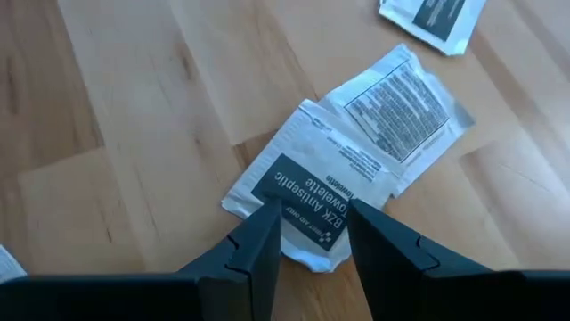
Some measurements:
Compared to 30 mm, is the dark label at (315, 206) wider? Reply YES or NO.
NO.

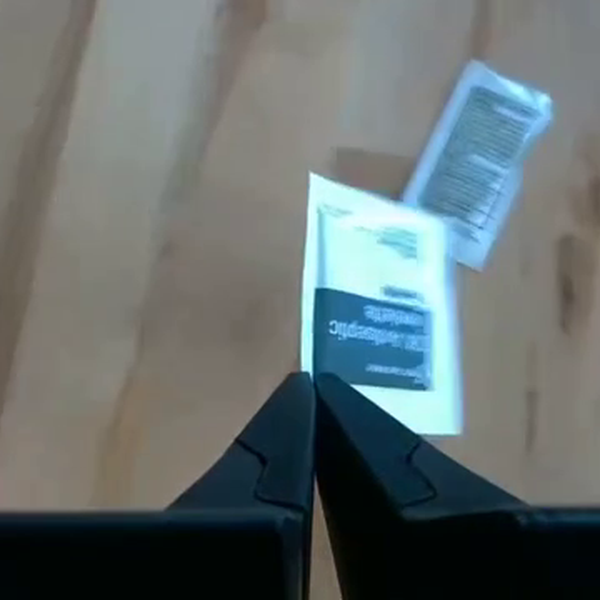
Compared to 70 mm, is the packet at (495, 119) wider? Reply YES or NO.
NO.

